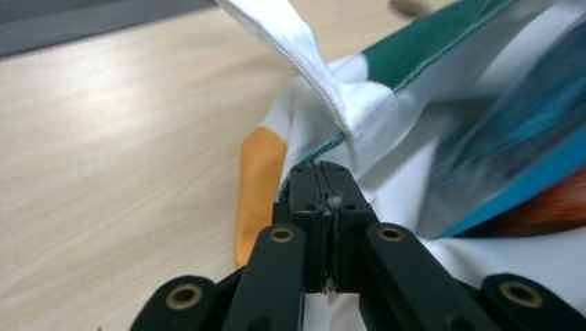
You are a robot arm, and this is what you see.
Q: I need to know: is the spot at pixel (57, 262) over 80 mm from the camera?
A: yes
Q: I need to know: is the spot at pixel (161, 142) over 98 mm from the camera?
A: yes
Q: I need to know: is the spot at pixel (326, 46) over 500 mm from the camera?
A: no
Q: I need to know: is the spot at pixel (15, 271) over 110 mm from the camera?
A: yes
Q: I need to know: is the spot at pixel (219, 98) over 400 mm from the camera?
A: no
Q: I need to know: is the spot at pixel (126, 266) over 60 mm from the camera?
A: yes
